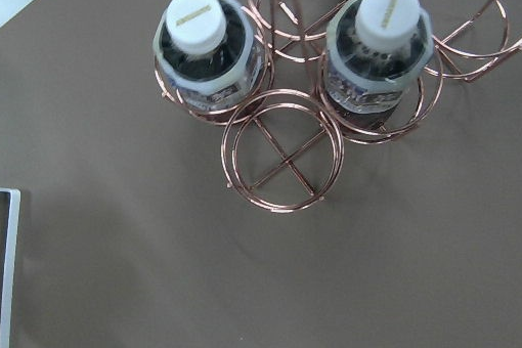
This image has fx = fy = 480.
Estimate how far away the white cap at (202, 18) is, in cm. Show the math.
Real size ≈ 3.4 cm
Edges: (170, 32), (221, 11)
Size in pixels = √((221 - 170)² + (32 - 11)²) = 55 px
Distance = focal length · real size / size in pixels = 480 · 3.4 / 55 = 29.7 cm
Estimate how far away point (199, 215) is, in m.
0.458
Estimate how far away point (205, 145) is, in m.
0.466
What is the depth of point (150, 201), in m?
0.465
